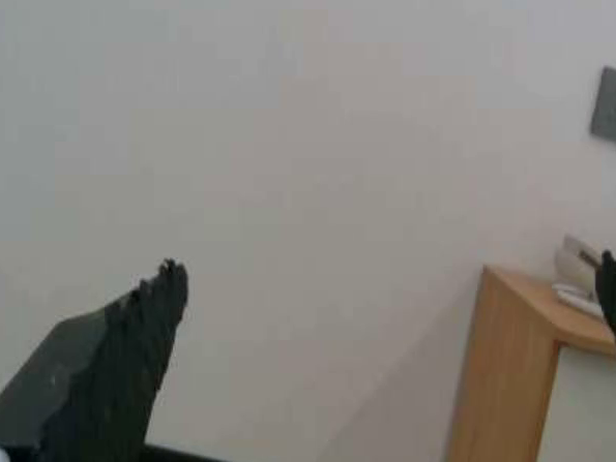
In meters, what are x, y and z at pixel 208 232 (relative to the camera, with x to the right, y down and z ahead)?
(-0.173, 0.003, 0.918)

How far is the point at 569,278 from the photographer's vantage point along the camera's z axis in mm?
790

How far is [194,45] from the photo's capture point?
0.879 meters

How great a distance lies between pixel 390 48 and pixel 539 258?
38.9cm

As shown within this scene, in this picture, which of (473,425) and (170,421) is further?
(170,421)

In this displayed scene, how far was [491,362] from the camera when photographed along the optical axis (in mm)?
784

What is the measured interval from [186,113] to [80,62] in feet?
0.599

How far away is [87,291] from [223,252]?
0.831 ft

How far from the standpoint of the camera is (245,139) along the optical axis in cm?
89.2

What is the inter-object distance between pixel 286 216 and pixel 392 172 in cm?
19.7

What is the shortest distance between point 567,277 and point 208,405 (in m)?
0.666

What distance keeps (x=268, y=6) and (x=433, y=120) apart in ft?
1.013

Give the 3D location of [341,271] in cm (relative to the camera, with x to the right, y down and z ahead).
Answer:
(6.2, 5.5, 91.2)

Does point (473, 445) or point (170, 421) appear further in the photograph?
point (170, 421)

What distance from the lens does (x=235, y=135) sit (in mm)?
893

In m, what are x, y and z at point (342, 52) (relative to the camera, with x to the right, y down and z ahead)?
(0.060, -0.224, 0.863)

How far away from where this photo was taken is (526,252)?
0.883 meters

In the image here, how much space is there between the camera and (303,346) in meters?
0.935

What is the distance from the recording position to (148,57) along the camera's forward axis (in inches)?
34.86

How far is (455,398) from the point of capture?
3.039ft
